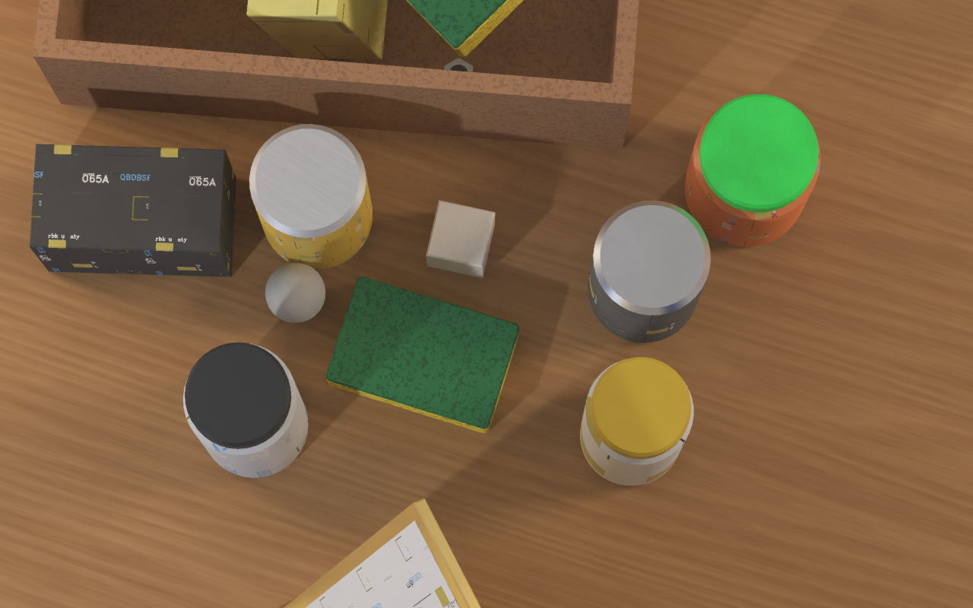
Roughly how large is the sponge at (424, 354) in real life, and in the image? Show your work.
True size ≈ 11.2 cm
Edges: (340, 329), (504, 379)
Apparent size = √((504 - 340)² + (379 - 329)²) = 171 px
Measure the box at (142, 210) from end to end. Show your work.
True size ≈ 13.2 cm
Edges: (32, 207), (234, 213)
Apparent size = √((234 - 32)² + (213 - 207)²) = 202 px
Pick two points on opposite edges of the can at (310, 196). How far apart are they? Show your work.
True size ≈ 7.2 cm
Edges: (256, 208), (367, 185)
Apparent size = √((367 - 256)² + (208 - 185)²) = 113 px
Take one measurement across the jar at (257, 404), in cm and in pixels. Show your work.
True size ≈ 6.8 cm
Edges: (196, 435), (295, 385)
Apparent size = √((295 - 196)² + (435 - 385)²) = 111 px
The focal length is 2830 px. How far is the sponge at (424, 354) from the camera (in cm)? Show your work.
Distance from the camera = focal length × true size / apparent size = 2830 × 11.2 / 171 = 185.4 cm
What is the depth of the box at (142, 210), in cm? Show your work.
Distance from the camera = focal length × true size / apparent size = 2830 × 13.2 / 202 = 184.9 cm
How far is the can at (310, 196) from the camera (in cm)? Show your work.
Distance from the camera = focal length × true size / apparent size = 2830 × 7.2 / 113 = 180.3 cm
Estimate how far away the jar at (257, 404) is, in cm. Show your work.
Distance from the camera = focal length × true size / apparent size = 2830 × 6.8 / 111 = 173.4 cm
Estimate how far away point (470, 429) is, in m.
1.867
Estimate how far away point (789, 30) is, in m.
1.920
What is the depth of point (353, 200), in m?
1.786
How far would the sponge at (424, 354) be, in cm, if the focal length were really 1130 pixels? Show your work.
Distance from the camera = focal length × true size / apparent size = 1130 × 11.2 / 171 = 74.0 cm
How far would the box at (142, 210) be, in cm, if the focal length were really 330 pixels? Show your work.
Distance from the camera = focal length × true size / apparent size = 330 × 13.2 / 202 = 21.6 cm
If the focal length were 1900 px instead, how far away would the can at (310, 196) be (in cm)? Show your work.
Distance from the camera = focal length × true size / apparent size = 1900 × 7.2 / 113 = 121.1 cm
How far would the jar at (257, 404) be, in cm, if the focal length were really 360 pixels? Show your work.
Distance from the camera = focal length × true size / apparent size = 360 × 6.8 / 111 = 22.1 cm
